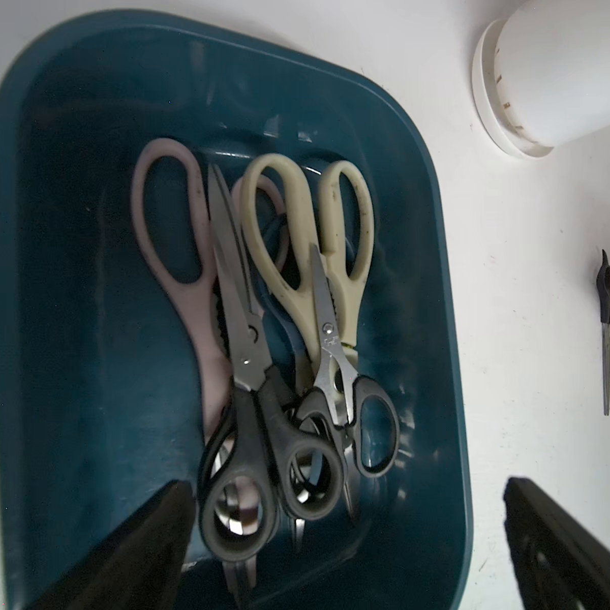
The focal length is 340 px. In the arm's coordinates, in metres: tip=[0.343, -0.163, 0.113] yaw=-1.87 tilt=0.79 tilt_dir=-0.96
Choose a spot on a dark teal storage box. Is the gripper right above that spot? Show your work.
Dark teal storage box: pixel (127, 77)
Where the gripper would land: (270, 436)
Offset right in the image ≈ -0.061 m
Offset up in the image ≈ 0.129 m
Image right, in the arm's axes = (cos(yaw), sin(yaw)) = (cos(-1.87), sin(-1.87)) = (-0.295, -0.956)
Image up, in the arm's axes = (-sin(yaw), cos(yaw)) = (0.956, -0.295)
Move = offset right · image right + offset up · image up = -0.061 · (-0.295, -0.956) + 0.129 · (0.956, -0.295) = (0.141, 0.020) m
Target = tip + move = (0.343, -0.163) + (0.141, 0.020) = (0.484, -0.143) m
Distance to move = √(0.141² + 0.020²) = 0.142 m
Lined up (within 0.02 m)? 0.142 ≥ 0.02, so no
